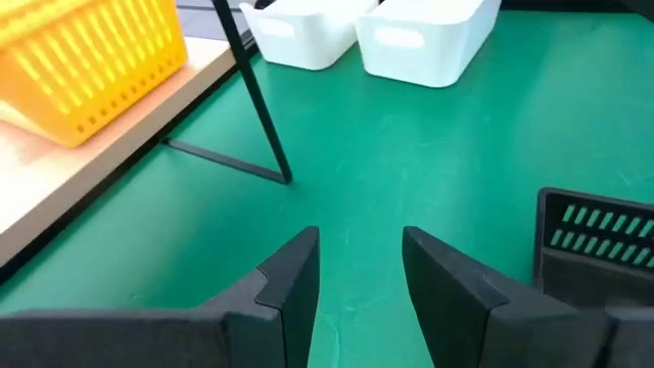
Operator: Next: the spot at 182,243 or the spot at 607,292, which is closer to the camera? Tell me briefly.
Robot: It looks like the spot at 607,292 is nearer.
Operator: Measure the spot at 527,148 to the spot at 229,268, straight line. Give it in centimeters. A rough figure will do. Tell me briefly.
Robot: About 30 centimetres, straight-line.
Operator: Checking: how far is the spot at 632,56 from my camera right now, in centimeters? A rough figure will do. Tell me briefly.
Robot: Around 39 centimetres.
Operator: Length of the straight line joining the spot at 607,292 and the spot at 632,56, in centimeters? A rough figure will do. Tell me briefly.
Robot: Just about 33 centimetres.
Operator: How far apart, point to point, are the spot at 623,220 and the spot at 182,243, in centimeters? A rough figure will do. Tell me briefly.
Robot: Approximately 35 centimetres.
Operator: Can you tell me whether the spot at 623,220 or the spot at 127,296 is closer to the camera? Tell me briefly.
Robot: The spot at 623,220 is the nearer one.
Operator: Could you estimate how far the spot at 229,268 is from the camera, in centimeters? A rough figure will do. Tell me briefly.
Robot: Roughly 29 centimetres from the viewpoint.
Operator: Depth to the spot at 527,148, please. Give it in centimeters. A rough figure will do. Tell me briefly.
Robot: Depth: 32 centimetres.
